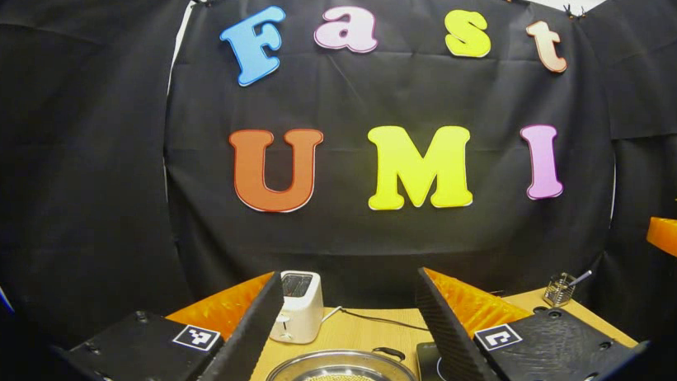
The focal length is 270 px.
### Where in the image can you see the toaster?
x=297, y=306

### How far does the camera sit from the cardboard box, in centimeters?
I can't find the cardboard box in this picture.

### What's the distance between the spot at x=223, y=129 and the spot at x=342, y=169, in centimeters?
Measured point to point, the spot at x=223, y=129 and the spot at x=342, y=169 are 41.0 cm apart.

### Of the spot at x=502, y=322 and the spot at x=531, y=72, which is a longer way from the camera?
From the camera's viewpoint, the farther of the spot at x=502, y=322 and the spot at x=531, y=72 is the spot at x=531, y=72.

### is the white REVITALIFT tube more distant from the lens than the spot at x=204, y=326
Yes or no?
There isn't a white REVITALIFT tube in this view.

